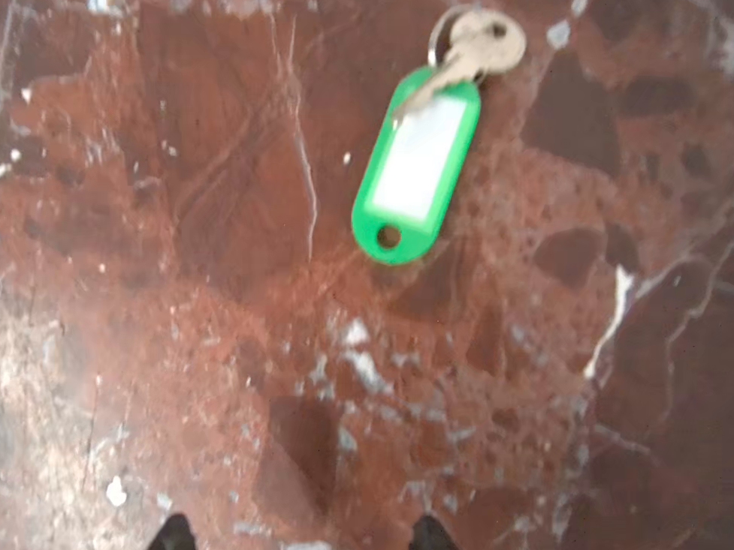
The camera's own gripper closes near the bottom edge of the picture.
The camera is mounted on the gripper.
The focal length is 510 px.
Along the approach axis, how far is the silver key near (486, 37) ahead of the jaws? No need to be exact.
About 8 centimetres.

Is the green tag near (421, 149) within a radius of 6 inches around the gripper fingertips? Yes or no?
yes

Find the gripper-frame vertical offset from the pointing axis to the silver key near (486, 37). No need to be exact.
It's 7 centimetres up in the gripper's frame.

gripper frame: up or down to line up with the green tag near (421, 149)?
Move the gripper up.

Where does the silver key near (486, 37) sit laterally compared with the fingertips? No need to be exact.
Maybe 5 centimetres right.

